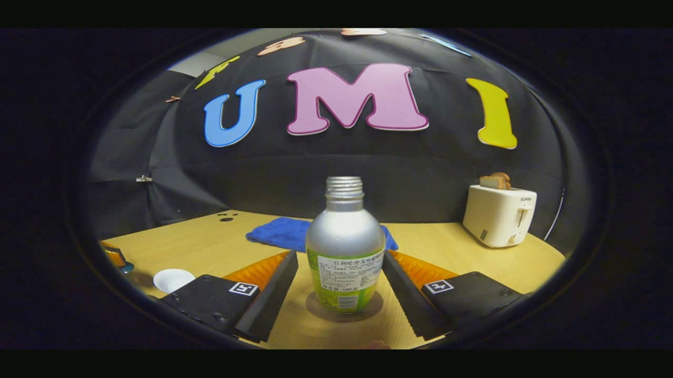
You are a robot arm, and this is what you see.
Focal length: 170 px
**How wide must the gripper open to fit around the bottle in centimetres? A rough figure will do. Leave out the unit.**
6

